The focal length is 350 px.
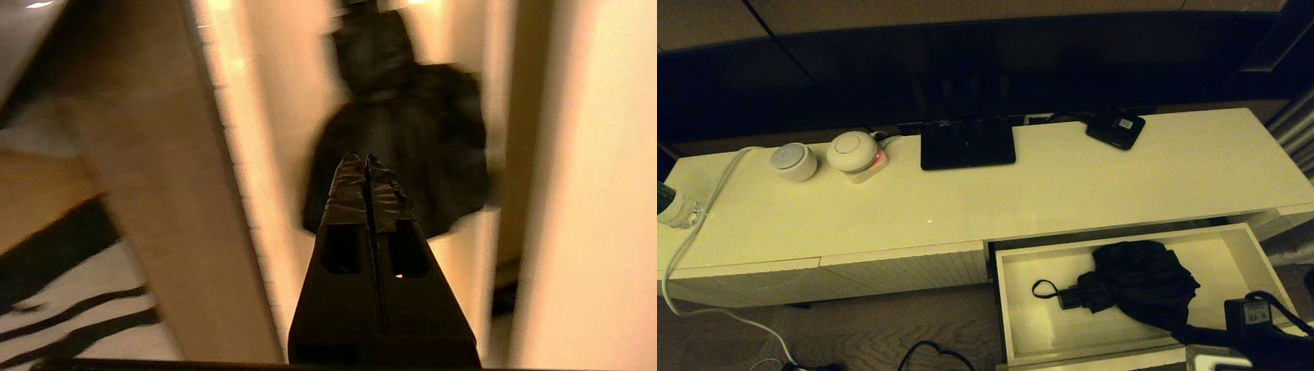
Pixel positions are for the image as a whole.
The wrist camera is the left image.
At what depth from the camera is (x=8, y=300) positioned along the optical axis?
0.545 meters

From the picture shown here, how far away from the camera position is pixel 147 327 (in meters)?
0.670

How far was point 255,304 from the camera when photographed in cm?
77.7

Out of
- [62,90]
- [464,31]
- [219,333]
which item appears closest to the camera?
[464,31]

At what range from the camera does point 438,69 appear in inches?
10.59

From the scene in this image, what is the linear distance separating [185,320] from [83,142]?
40.0cm

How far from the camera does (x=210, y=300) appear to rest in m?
0.731

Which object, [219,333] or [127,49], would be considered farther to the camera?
[219,333]

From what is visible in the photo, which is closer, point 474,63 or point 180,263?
point 474,63

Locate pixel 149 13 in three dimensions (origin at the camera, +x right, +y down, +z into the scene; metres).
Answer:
(-0.272, -0.260, 0.522)

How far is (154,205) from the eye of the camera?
602 millimetres

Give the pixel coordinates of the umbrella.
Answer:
(410, 125)

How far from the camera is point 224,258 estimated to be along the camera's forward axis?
70.4cm

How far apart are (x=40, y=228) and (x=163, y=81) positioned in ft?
0.972

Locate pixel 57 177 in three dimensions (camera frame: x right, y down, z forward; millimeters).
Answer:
(-413, -13, 525)

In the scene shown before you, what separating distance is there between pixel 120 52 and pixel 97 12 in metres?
0.057

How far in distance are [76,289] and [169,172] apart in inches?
10.07

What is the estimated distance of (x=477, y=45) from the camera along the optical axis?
0.856 ft
